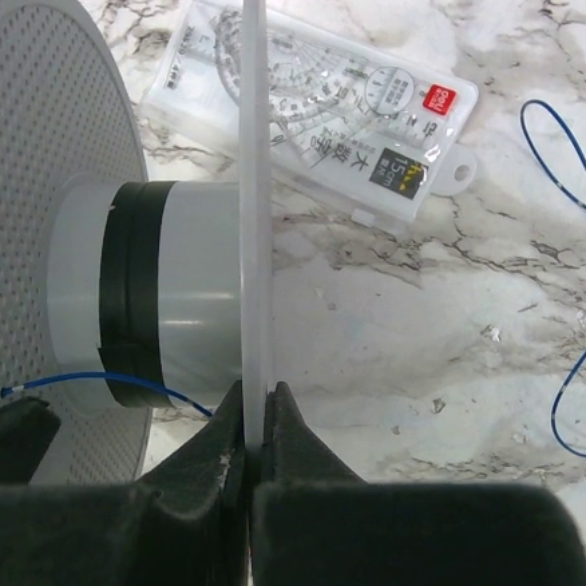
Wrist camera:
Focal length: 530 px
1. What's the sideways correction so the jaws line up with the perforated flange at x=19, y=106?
6.4 centimeters left
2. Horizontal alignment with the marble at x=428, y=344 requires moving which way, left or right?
right
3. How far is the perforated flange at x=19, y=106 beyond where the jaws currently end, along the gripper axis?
roughly 4.9 centimeters
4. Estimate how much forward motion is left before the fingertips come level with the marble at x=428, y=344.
roughly 8.5 centimeters
